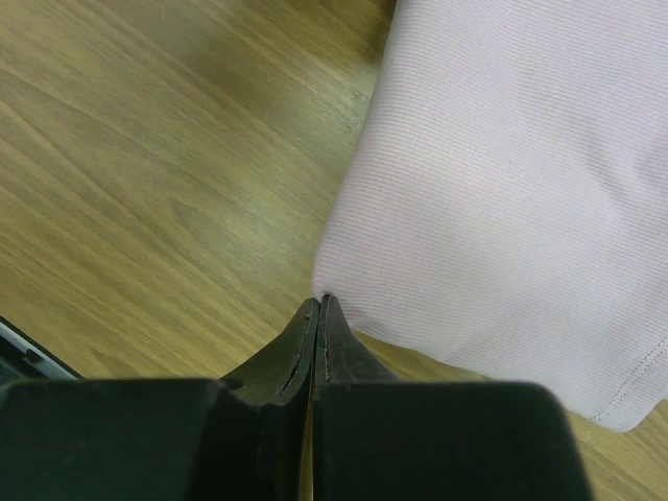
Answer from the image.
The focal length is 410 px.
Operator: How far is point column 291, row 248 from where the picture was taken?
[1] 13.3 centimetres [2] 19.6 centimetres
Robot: 2
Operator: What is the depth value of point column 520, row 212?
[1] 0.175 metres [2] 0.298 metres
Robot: 1
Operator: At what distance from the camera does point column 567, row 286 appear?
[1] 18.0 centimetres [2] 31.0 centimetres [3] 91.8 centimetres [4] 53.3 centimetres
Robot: 1
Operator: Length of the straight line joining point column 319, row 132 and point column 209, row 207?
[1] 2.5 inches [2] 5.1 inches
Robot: 1
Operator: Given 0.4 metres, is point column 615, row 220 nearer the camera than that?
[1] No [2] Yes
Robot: 2
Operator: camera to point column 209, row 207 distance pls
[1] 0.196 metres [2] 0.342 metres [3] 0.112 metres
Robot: 1
